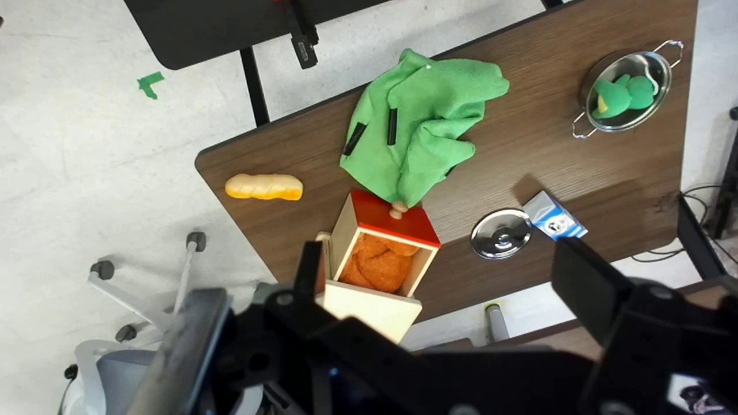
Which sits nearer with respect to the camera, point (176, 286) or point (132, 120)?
point (132, 120)

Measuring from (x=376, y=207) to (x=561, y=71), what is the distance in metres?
0.286

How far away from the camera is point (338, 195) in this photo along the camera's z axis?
59.9cm

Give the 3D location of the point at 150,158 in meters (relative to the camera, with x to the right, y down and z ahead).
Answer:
(-0.684, -0.155, 1.325)

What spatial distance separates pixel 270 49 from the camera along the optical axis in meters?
1.161

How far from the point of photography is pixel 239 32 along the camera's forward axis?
46.1cm

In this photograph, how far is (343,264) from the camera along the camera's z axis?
21.78 inches

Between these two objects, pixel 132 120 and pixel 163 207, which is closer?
pixel 132 120

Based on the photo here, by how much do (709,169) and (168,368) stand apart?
76.37 inches

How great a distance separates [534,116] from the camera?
1.808 ft

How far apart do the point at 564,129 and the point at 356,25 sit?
0.751 m

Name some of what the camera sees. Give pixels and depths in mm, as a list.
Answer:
- metal pot (634, 66): 510 mm
- crumpled green cloth (429, 101): 505 mm
- pale wooden box (378, 312): 594 mm

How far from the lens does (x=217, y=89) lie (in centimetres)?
121.4

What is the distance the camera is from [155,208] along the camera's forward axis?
1.441 m

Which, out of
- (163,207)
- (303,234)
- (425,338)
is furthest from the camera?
(425,338)

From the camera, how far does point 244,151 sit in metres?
0.546

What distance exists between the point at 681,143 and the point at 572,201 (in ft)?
0.521

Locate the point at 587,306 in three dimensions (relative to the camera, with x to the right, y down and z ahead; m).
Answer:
(0.068, 0.031, 0.132)
